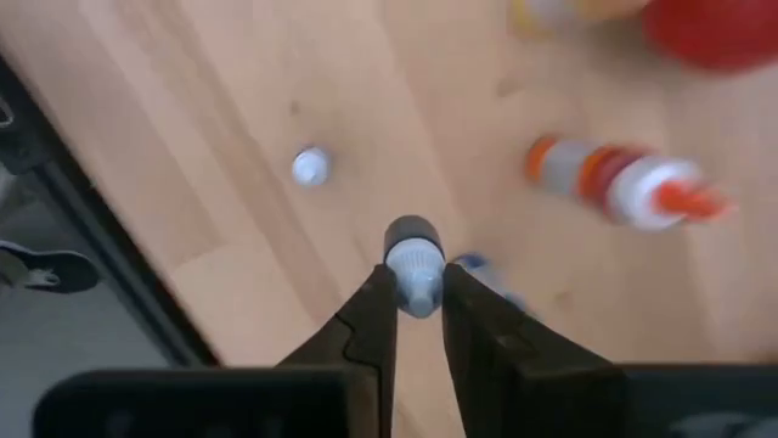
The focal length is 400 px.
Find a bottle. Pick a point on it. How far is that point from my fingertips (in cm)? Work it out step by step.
Where the fingertips would meet: pixel (425, 287), depth ≈ 10.9 cm
Bottle: pixel (647, 189), depth ≈ 15.6 cm
Forward = object depth − fingertip depth = 15.6 − 10.9 = 4.7 cm
Right of the fingertips ≈ 9.3 cm
Down from the fingertips ≈ -3.1 cm
Straight-line distance = √(forward² + right² + down²) = √(4.7² + 9.3² + (-3.1)²) = 10.9 cm
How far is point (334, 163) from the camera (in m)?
0.234
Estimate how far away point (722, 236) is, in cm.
27.2
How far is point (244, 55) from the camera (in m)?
0.214
